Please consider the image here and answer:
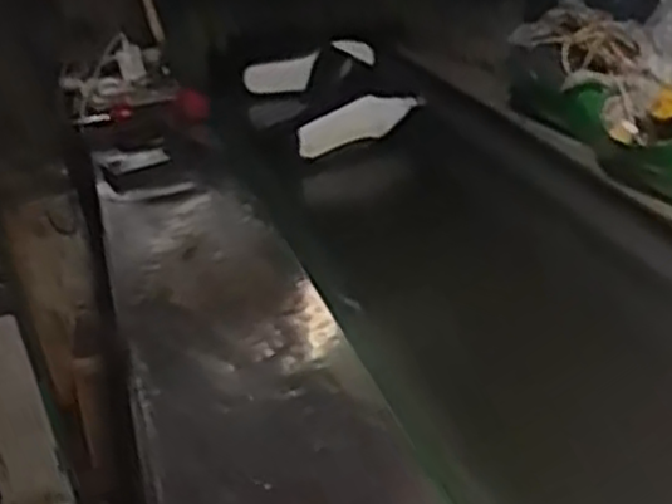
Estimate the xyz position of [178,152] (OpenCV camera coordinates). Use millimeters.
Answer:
(-255, -159, 1613)

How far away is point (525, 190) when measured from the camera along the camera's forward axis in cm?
189.5

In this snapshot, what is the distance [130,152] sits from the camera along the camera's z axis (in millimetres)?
1743

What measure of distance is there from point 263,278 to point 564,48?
635 mm

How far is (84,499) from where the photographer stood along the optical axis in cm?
206.2

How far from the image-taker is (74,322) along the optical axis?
2.10m

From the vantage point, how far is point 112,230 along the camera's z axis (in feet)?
4.97

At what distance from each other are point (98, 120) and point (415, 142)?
59.4cm

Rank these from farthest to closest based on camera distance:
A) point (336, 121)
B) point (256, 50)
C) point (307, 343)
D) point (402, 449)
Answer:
point (256, 50) > point (336, 121) > point (307, 343) > point (402, 449)

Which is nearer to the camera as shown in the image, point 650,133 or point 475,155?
point 650,133

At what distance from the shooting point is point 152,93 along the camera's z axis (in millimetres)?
1949

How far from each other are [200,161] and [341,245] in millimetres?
451

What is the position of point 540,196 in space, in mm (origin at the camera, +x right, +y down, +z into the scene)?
(404, -107, 1906)

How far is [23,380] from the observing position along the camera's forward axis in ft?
5.91

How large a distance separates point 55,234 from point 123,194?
0.55 meters

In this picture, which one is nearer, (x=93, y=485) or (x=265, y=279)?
(x=265, y=279)

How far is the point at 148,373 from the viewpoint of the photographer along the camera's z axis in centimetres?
102.7

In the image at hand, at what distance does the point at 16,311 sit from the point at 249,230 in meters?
0.60

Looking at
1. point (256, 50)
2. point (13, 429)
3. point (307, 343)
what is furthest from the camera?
point (256, 50)

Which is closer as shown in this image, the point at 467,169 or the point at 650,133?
the point at 650,133

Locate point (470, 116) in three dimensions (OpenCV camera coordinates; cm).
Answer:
(24.3, -24.2, 176.6)

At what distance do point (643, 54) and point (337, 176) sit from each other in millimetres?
556

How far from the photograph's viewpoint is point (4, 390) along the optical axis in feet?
5.90
